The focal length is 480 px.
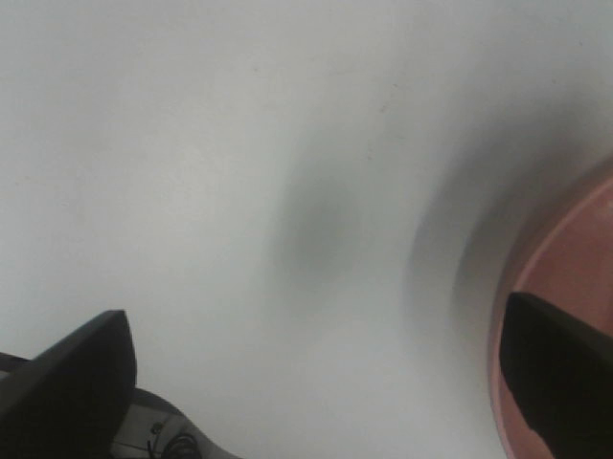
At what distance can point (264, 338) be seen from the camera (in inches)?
9.00

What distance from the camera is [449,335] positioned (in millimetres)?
226

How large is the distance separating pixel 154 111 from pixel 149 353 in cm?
11.4

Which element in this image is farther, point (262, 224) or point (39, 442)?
point (262, 224)

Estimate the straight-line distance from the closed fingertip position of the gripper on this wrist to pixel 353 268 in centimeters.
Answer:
10.8

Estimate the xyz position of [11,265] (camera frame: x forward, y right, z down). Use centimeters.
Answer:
(22.8, -13.9, 2.5)

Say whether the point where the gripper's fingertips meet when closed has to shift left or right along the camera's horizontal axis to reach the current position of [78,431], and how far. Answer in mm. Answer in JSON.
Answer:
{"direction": "left", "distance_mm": 49}

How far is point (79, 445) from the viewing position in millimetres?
94

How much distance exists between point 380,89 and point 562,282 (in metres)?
0.12

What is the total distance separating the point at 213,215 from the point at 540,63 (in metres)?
0.16

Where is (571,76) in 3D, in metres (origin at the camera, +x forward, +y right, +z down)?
(0.206, 0.113, -0.058)

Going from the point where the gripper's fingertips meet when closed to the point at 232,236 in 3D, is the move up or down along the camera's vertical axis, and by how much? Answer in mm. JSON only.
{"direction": "up", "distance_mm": 27}

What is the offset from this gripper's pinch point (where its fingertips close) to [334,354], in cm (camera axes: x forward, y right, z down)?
(11.3, 0.9, 2.9)

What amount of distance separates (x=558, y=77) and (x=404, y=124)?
0.222 ft

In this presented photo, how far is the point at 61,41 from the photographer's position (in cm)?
20.7

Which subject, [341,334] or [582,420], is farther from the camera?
[341,334]

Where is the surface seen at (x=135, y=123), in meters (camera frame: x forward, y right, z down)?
(0.212, -0.076, -0.039)

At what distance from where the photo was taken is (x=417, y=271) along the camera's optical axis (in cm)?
22.1

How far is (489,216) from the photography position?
0.22 meters

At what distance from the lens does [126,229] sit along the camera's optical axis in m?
0.22

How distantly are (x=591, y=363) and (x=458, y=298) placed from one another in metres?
0.14

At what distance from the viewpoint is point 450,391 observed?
23.1 cm

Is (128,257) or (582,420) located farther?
(128,257)

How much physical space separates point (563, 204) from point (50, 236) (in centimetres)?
23.4

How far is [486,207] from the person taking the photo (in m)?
0.22
